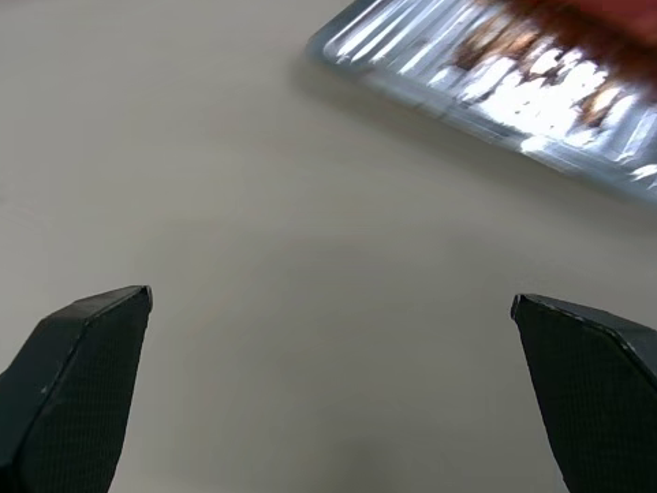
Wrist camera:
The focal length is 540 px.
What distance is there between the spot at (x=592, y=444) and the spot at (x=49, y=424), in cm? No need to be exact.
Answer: ~7 cm
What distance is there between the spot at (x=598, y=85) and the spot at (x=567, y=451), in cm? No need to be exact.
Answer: ~17 cm
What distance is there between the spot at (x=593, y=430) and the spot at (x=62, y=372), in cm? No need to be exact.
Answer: ~7 cm
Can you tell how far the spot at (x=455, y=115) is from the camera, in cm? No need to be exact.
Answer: ~20 cm
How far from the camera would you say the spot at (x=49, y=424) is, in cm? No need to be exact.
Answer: ~6 cm
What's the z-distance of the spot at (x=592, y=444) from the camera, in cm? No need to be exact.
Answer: ~7 cm
